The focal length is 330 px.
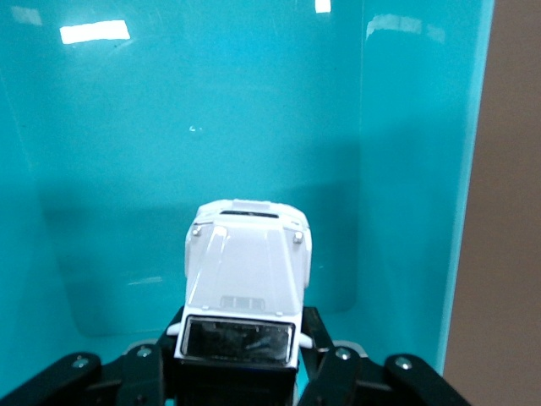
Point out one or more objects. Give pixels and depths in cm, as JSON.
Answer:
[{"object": "jeep toy", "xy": [248, 263], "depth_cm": 12.3}]

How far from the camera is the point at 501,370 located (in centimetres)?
30.5

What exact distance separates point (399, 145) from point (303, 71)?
7.9 cm

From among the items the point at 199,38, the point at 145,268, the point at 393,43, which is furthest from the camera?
the point at 145,268

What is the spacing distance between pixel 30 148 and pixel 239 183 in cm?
13.5

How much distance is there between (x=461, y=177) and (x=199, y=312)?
11.8 cm

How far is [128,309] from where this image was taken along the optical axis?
0.825 ft

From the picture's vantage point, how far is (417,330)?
180mm

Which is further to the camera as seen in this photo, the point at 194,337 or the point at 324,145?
the point at 324,145

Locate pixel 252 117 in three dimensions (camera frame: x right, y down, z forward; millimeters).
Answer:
(-13, -57, 215)

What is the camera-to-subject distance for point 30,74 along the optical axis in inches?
7.67

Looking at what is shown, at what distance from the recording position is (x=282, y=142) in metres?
0.223

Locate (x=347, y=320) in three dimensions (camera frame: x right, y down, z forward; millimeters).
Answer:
(61, 94, 265)

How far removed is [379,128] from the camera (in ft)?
0.654

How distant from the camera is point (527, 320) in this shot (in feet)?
0.947

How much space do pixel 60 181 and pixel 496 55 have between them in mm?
302

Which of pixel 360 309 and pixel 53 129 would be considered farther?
pixel 360 309

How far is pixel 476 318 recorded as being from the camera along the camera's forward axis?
0.928ft
